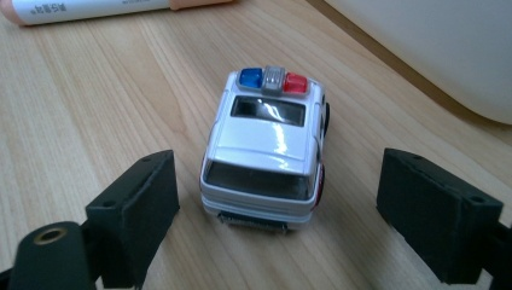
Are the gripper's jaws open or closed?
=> Open
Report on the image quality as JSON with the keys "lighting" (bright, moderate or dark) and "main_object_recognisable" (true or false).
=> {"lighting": "moderate", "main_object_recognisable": true}
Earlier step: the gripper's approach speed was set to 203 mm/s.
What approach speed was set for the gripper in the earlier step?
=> The approach speed was set to 203 mm/s.
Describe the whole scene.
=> A small white toy police car with a blue and red light bar sits on a light wood-grain surface, between two black gripper jaws. Part of a pale marker-like object with an orange-toned end is visible at the top left. A smooth, rounded white object is partly in view at the top right.
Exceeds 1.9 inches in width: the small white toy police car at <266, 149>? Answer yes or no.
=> No.
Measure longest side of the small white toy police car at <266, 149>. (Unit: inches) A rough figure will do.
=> Approximately 2 inches.
